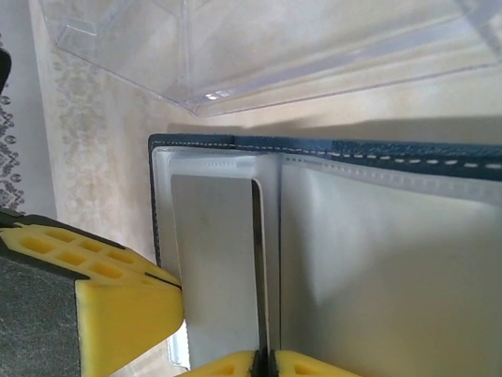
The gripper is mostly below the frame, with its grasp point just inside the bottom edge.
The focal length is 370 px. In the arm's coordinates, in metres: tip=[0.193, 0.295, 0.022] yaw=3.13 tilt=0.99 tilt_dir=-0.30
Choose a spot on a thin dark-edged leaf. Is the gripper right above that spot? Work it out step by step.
Thin dark-edged leaf: at (257, 262)
Going straight down, the gripper lands at: (266, 368)
Offset right in the image ~ -0.006 m
Offset up in the image ~ 0.027 m
Image right, in the arm's axes = (cos(yaw), sin(yaw)) = (cos(3.13), sin(3.13)) = (-1.000, 0.012)
Image up, in the arm's axes = (-sin(yaw), cos(yaw)) = (-0.012, -1.000)
Move = offset right * image right + offset up * image up = -0.006 * (-1.000, 0.012) + 0.027 * (-0.012, -1.000) = (0.006, -0.027) m
Goal = tip + move = (0.193, 0.295) + (0.006, -0.027) = (0.199, 0.268) m
Length of the move = sqrt(0.006**2 + (-0.027)**2) = 0.028 m
Lined up (within 0.02 m)? 0.028 >= 0.02, so no
